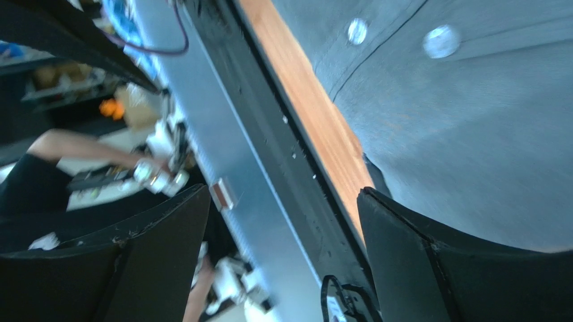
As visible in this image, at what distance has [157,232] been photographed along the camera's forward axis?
0.092 meters

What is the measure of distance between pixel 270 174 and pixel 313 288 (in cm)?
19.4

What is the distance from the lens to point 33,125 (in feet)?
11.948

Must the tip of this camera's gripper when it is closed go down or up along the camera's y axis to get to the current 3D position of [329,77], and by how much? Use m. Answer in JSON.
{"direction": "up", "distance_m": 0.070}

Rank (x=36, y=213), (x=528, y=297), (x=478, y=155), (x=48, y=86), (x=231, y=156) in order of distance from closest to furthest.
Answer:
1. (x=528, y=297)
2. (x=478, y=155)
3. (x=231, y=156)
4. (x=36, y=213)
5. (x=48, y=86)

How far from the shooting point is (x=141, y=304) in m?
0.082

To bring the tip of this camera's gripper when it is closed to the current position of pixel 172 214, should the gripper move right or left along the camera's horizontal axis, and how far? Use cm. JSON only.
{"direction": "left", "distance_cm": 3.9}

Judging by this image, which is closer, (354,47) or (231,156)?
(354,47)

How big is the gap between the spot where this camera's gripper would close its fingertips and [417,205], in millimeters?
85

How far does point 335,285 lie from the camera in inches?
13.12

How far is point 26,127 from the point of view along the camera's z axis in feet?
11.820

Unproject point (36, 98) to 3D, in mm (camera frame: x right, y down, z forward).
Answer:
(-3183, -798, 3680)

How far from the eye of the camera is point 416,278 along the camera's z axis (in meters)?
0.082

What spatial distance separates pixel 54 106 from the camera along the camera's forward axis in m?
3.787

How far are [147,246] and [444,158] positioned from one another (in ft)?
0.461

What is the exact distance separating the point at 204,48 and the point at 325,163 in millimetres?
287

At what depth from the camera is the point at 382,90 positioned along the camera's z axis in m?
0.157

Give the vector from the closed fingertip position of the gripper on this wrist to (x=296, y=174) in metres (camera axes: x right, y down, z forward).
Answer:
(0.016, 0.000, 0.202)

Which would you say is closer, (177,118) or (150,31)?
(150,31)

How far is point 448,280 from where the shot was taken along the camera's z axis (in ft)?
0.218

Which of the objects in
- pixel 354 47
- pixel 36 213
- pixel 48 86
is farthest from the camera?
pixel 48 86

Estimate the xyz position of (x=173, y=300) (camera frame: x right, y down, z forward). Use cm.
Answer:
(-4.0, 5.1, 10.5)

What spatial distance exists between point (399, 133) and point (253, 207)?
423mm

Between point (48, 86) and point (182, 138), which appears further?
point (48, 86)

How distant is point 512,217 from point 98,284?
163mm

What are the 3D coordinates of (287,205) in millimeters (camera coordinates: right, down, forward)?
(6, 63, 405)

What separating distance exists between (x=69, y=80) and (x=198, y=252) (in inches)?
190.05
